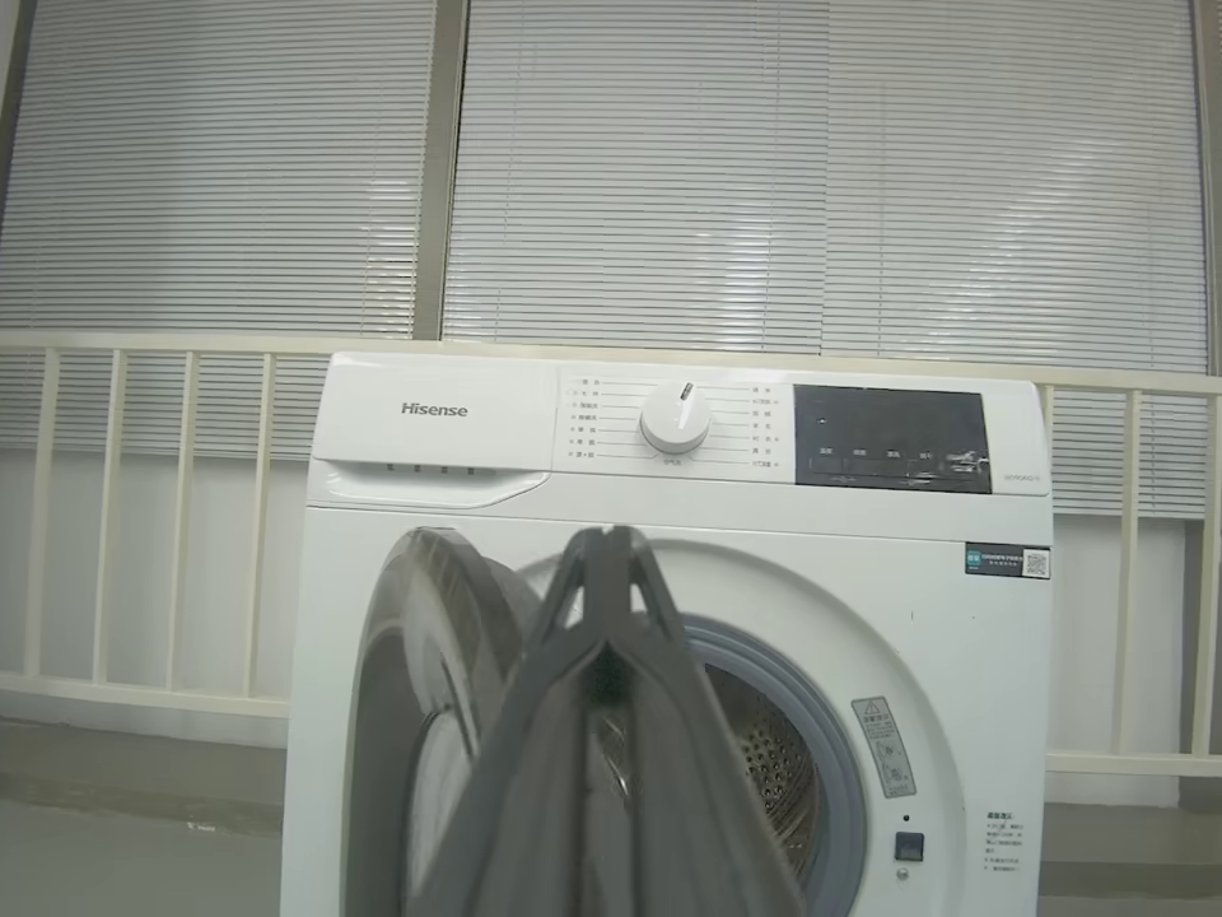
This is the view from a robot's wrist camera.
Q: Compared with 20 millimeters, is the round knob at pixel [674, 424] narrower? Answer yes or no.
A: no
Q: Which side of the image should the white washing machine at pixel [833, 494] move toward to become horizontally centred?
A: left
